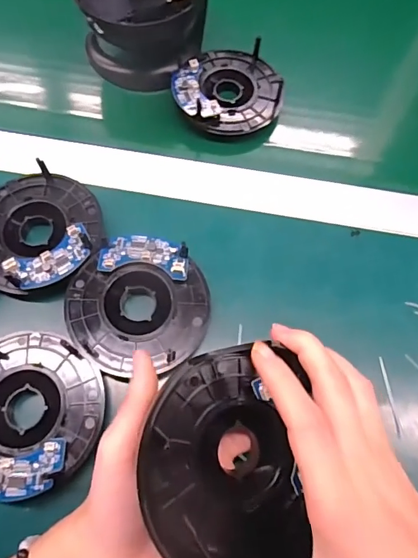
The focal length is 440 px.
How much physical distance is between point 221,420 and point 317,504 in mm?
71

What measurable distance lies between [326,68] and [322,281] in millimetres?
729

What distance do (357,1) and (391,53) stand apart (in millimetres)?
114

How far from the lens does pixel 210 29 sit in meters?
0.902

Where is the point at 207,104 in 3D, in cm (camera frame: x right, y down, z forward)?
(-0.1, -15.7, 38.8)

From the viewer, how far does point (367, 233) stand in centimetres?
37.0

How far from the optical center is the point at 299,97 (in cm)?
97.4

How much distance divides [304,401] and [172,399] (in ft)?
0.245

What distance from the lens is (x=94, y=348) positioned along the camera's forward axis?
30.8cm

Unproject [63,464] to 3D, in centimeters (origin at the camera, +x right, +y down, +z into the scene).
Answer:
(-9.1, 11.5, 28.1)

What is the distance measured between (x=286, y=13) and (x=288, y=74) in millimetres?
125

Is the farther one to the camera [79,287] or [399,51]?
[399,51]

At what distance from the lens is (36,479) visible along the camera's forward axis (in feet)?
0.901

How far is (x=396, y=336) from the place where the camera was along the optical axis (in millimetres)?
337

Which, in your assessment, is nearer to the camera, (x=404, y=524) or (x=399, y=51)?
(x=404, y=524)

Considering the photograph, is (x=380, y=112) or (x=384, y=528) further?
(x=380, y=112)

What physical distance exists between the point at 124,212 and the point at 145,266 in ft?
0.193

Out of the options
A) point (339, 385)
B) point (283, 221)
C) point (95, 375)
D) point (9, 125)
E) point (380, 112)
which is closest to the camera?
point (339, 385)

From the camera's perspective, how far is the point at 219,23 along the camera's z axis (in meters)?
0.891

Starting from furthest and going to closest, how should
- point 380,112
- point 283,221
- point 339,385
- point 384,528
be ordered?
point 380,112
point 283,221
point 339,385
point 384,528

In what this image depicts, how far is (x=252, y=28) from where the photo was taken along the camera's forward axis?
2.900ft

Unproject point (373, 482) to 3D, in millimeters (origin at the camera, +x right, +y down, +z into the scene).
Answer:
(71, 87, 198)

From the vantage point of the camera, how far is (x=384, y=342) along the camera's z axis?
33.5 cm
